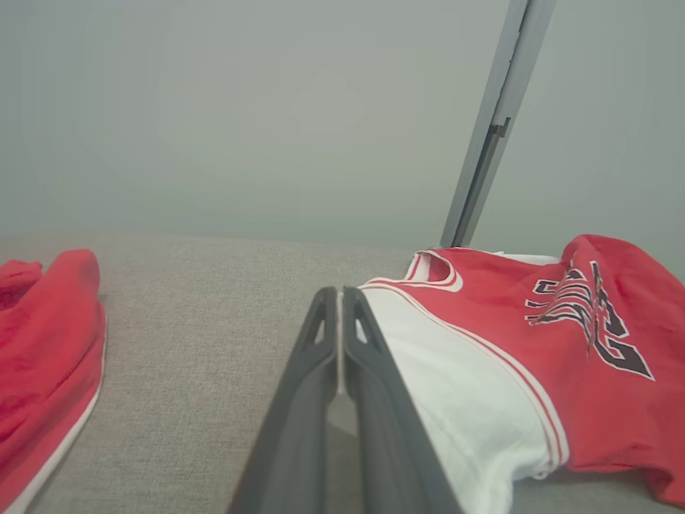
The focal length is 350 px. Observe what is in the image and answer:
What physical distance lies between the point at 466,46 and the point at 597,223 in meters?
0.472

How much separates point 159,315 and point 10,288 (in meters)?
0.094

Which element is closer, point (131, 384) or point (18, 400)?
point (18, 400)

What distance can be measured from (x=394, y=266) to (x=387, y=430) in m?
0.320

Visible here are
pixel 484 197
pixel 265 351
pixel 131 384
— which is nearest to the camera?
pixel 131 384

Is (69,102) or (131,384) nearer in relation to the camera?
(131,384)

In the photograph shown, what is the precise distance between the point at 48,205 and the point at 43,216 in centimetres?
2.5

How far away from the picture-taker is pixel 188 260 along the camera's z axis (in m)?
0.340

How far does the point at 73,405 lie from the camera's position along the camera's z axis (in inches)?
7.04

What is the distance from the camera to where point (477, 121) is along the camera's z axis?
0.625 meters

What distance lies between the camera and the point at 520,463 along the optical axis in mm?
138

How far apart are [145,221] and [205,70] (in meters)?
0.288

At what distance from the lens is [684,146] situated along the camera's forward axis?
2.153 ft

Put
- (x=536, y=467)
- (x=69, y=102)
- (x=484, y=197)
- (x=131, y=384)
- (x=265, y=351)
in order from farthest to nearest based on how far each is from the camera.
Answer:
(x=484, y=197) > (x=69, y=102) > (x=265, y=351) > (x=131, y=384) > (x=536, y=467)

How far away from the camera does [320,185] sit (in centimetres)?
64.9

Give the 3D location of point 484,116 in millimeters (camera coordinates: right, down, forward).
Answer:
(252, -249, 624)

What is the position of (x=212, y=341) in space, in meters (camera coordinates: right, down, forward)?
(-0.090, 0.059, 0.242)

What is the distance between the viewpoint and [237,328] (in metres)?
0.256

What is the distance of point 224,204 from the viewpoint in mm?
648

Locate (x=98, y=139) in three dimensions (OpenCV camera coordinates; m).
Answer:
(-0.396, -0.192, 0.572)

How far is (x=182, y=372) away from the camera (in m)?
0.216

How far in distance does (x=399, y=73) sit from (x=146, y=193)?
47.8 cm

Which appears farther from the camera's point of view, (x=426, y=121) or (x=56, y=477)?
(x=426, y=121)
